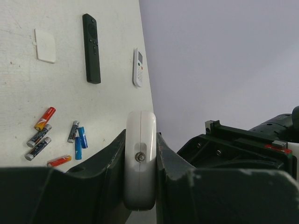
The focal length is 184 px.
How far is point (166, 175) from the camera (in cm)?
6.4
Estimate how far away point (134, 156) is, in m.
0.10
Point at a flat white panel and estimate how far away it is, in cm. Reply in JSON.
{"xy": [45, 45], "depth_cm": 29.5}
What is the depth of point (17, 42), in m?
0.26
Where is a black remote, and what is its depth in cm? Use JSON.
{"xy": [91, 48], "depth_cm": 40.0}
